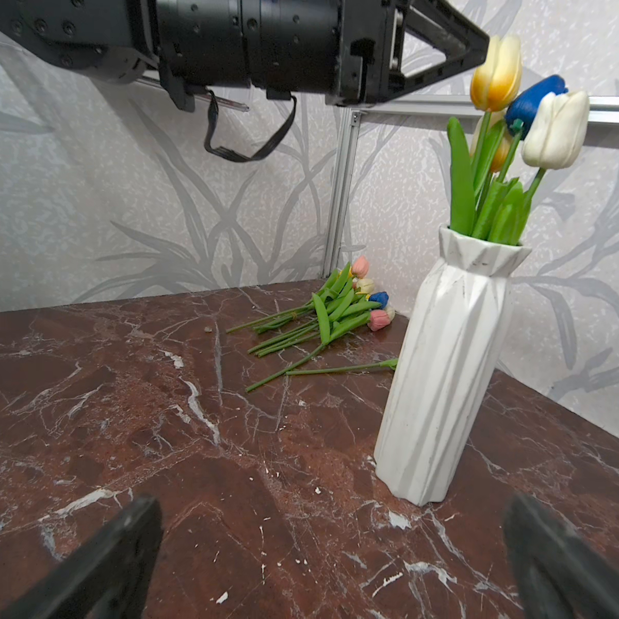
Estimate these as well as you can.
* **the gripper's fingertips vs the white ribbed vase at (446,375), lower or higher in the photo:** lower
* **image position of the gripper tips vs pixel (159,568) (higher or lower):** higher
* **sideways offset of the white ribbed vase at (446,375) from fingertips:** 101 millimetres right
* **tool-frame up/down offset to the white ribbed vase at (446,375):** 88 millimetres down
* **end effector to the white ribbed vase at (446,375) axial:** 175 millimetres
